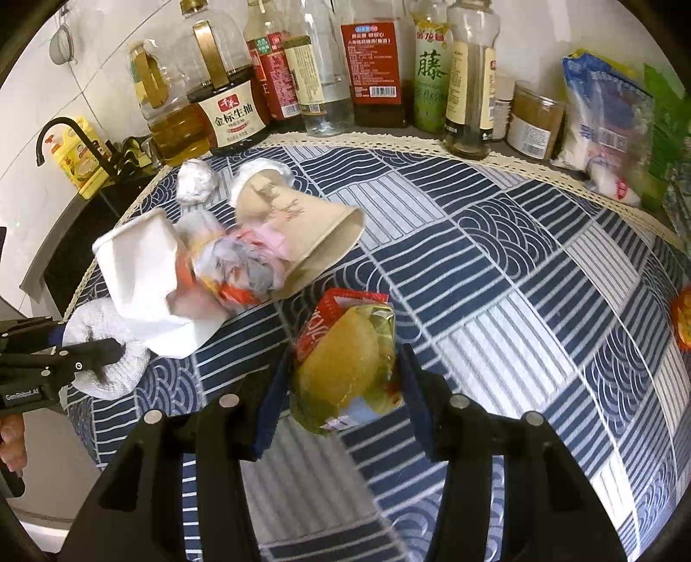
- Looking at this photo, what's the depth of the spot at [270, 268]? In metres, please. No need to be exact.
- 0.15 metres
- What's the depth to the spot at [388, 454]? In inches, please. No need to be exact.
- 5 inches
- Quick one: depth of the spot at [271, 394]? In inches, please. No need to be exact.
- 3 inches
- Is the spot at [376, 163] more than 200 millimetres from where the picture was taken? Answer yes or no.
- Yes
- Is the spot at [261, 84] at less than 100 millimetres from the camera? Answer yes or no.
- No
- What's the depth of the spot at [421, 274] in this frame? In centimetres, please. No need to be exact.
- 17 centimetres
